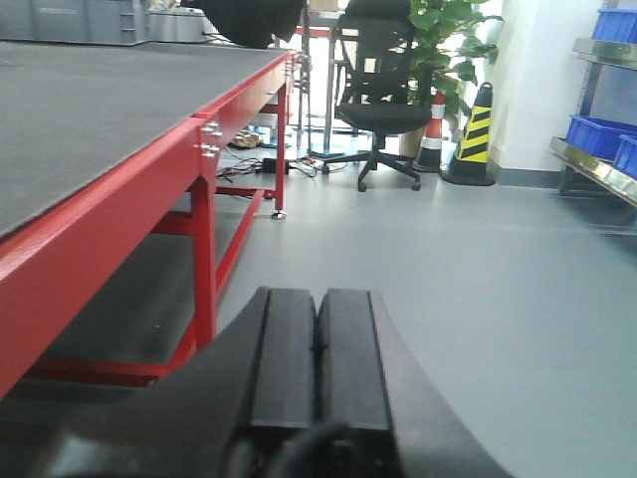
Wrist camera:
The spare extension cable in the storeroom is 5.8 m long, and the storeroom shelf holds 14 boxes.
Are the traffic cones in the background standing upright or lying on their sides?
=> They are standing upright.
Measure the straight-line distance from the spot at pixel (197, 238) to the red table near (118, 214). Roughly is fine. Tell me briefly.
=> Roughly 46 centimetres.
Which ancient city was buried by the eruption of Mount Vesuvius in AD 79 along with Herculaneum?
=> Pompeii was buried along with Herculaneum.
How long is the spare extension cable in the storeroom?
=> The spare extension cable is 5.8 m long.
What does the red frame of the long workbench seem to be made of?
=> It seems to be made of painted metal.
Report the depth value at the red table near (118, 214). Roughly is fine. Tell me briefly.
=> 56 centimetres from the camera.
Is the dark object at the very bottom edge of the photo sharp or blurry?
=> It is blurry.
